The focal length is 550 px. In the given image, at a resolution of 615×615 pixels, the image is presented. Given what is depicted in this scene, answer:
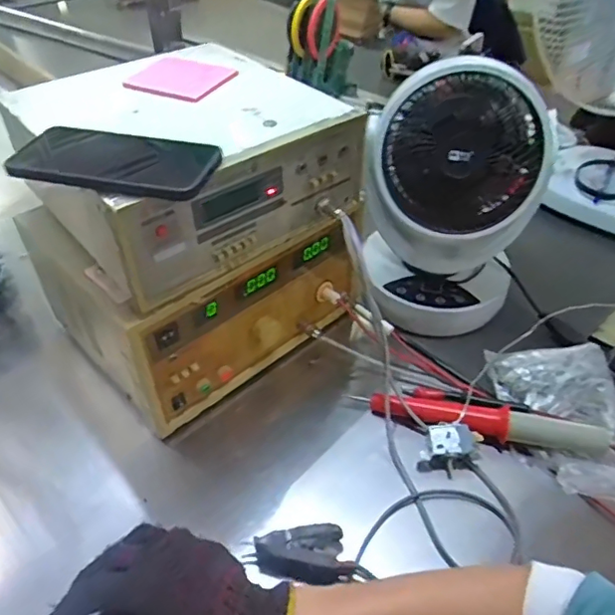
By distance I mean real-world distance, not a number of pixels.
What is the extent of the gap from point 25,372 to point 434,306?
520 mm

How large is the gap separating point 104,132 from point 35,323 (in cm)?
36.7

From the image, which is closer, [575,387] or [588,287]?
[575,387]

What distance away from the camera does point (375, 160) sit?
0.625 m

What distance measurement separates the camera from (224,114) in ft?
1.774

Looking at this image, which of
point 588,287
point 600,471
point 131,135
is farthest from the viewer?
point 588,287

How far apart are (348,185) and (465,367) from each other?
271 mm

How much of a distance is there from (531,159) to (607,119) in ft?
2.051

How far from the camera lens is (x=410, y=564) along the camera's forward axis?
585mm

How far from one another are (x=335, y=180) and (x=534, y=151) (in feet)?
0.798

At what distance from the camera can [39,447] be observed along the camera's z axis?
613 millimetres

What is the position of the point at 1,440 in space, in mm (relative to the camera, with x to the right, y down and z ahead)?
(-342, 149, 620)

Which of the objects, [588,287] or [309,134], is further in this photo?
[588,287]

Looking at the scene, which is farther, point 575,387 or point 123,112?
point 575,387

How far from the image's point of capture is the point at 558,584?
0.421 m

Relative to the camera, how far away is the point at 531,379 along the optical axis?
64.8 cm

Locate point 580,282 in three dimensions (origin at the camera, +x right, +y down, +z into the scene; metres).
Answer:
(0.474, -0.044, 0.962)

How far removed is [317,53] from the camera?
3.308 feet

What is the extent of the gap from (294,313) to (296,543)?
0.278m

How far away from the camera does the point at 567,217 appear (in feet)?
3.150

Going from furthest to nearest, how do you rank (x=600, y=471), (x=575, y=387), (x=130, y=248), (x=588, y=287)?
(x=588, y=287), (x=575, y=387), (x=600, y=471), (x=130, y=248)

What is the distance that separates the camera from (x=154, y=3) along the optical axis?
1260 mm

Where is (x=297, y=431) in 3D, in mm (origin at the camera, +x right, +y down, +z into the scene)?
(-12, 144, 646)
